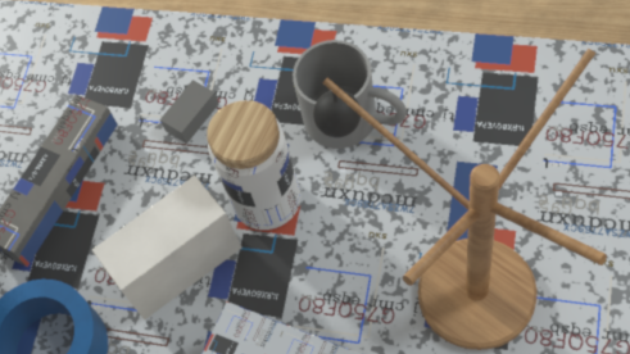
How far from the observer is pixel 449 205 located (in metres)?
1.01

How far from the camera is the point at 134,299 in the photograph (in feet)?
3.12

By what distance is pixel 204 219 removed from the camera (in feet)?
3.10

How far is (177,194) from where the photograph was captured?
0.96 meters

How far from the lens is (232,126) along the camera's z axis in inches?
36.01

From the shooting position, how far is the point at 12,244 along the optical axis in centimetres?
100.7

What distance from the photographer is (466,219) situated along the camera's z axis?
77.9 cm

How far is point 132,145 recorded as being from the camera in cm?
108.8

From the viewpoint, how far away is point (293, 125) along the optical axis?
107.6cm
